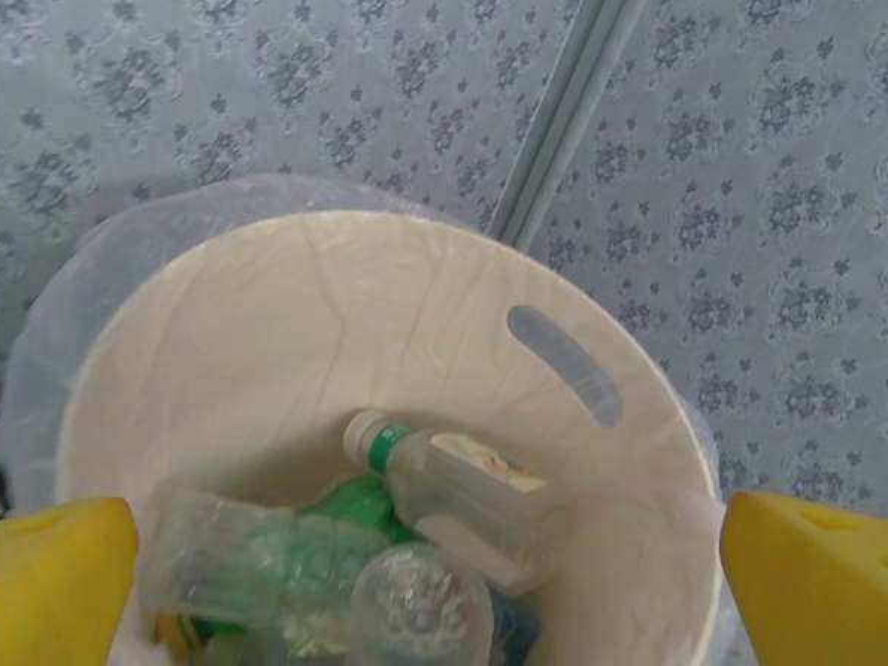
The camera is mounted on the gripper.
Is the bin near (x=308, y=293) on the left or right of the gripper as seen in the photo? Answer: For the bin near (x=308, y=293), it's left.
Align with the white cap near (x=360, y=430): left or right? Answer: My answer: left.
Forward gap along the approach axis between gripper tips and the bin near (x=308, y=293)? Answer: 9.3 in along the approach axis.
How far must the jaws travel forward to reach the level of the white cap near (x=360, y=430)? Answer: About 10.3 in along the axis.
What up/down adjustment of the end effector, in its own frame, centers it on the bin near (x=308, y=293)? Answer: You'd move 2.6 in down.
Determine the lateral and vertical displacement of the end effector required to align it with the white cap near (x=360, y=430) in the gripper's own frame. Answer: You'd move 1.7 in left and 7.1 in down.
